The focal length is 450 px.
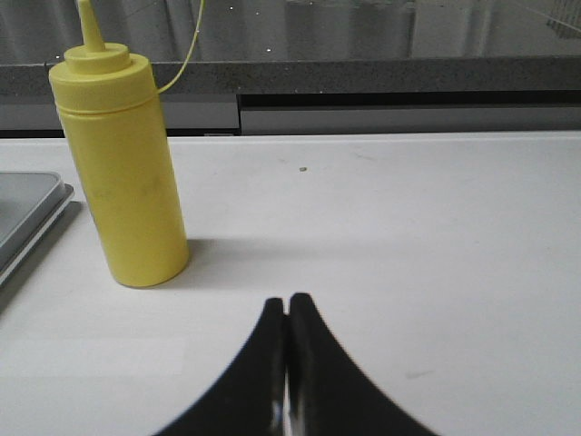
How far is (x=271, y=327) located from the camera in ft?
0.312

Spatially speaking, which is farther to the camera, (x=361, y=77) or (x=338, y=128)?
(x=338, y=128)

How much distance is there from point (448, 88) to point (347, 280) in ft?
0.978

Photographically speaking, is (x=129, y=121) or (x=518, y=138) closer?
(x=129, y=121)

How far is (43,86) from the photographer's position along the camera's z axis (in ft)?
1.784

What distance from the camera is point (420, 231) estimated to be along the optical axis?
402 millimetres

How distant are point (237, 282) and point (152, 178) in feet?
0.346

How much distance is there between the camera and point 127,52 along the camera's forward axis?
28.3cm

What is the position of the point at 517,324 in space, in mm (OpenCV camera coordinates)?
(158, 80, 310)

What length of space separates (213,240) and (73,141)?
0.154 m

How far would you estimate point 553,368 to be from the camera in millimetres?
280

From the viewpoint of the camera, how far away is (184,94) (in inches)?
21.58

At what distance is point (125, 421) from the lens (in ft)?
0.851

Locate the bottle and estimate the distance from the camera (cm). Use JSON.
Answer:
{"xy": [121, 169], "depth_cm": 29.4}

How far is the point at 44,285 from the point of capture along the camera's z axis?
0.355 meters

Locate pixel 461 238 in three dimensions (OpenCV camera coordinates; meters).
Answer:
(0.151, 0.027, 0.391)

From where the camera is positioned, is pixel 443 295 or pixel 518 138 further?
pixel 518 138

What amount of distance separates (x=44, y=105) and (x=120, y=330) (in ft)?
1.268
